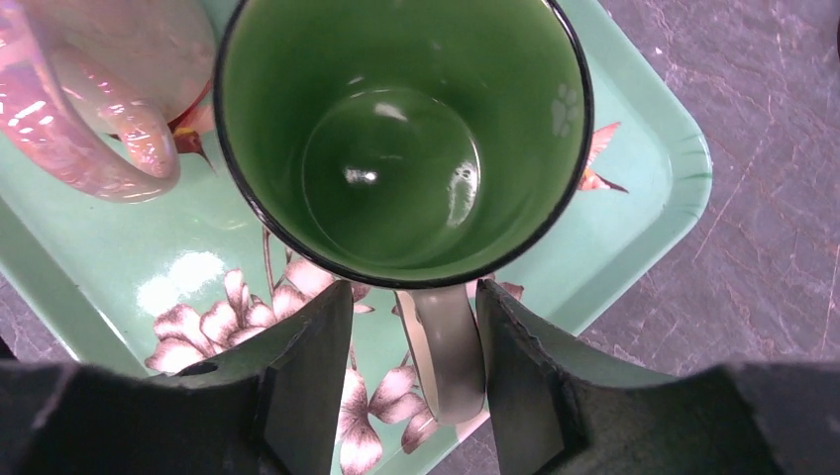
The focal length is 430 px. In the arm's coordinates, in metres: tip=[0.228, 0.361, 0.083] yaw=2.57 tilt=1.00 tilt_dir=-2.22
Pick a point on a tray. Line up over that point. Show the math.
Tray: pixel (106, 262)
Going straight down, the gripper lands at: (413, 286)
Gap right in the picture ≈ -0.141 m
Gap up in the picture ≈ 0.013 m
Picture right, in the arm's axes = (cos(yaw), sin(yaw)) = (cos(2.57), sin(2.57)) = (-0.841, 0.541)
Picture up, in the arm's axes = (-sin(yaw), cos(yaw)) = (-0.541, -0.841)
Move = gap right × picture right + gap up × picture up = -0.141 × (-0.841, 0.541) + 0.013 × (-0.541, -0.841) = (0.112, -0.087) m
Goal = tip + move = (0.228, 0.361) + (0.112, -0.087) = (0.340, 0.274) m
Distance to move = √(0.112² + (-0.087)²) = 0.142 m
Lined up before moving (within 0.02 m)? 0.142 ≥ 0.02, so no
